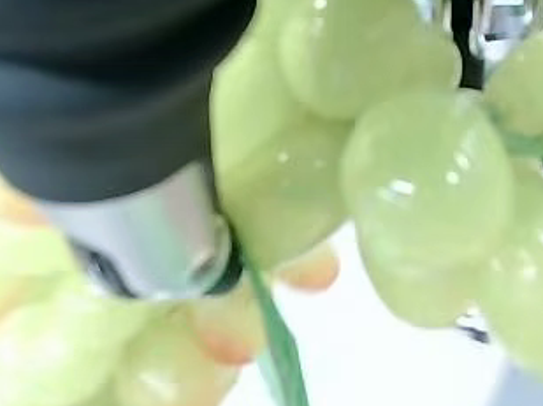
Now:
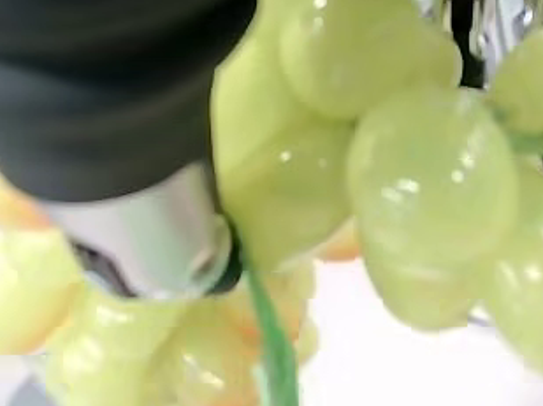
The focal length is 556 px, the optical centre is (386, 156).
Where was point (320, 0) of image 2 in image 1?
moved
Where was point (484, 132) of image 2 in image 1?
moved
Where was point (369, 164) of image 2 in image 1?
moved
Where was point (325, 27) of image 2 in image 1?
moved
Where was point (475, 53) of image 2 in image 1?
on the gripper
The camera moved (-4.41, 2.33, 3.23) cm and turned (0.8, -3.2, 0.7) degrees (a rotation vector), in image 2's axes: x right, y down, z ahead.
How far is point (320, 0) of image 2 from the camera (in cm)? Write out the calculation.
Match in image 1: it moved, so can't triangulate
Depth by eye ~ 11.2 cm
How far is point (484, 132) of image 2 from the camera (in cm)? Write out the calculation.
Match in image 1: it moved, so can't triangulate
Depth by eye ~ 9.5 cm
